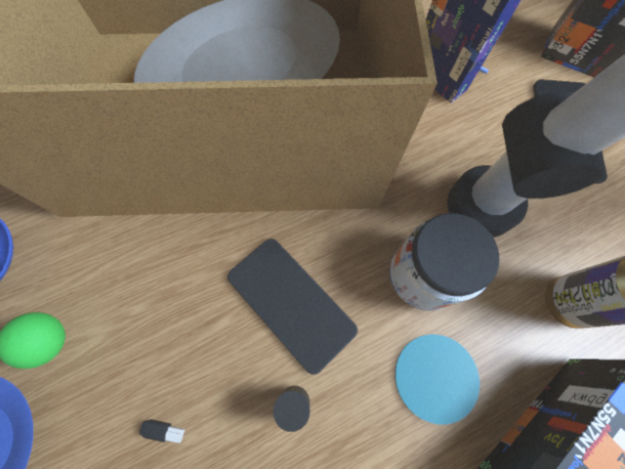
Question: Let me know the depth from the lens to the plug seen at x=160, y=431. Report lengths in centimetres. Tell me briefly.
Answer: 36.0 centimetres or so.

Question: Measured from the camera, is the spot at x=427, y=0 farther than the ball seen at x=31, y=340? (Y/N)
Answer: Y

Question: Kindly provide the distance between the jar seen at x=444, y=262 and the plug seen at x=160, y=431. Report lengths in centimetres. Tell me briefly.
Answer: Around 32.7 centimetres, point to point.

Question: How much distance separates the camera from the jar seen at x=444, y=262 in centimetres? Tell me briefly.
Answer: About 32.9 centimetres.

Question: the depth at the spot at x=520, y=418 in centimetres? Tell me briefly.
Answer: About 37.5 centimetres from the camera.

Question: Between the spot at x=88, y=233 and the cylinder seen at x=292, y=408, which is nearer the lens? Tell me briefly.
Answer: The cylinder seen at x=292, y=408, I think.

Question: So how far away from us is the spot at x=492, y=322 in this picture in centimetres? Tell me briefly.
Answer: Estimated at 40.9 centimetres.

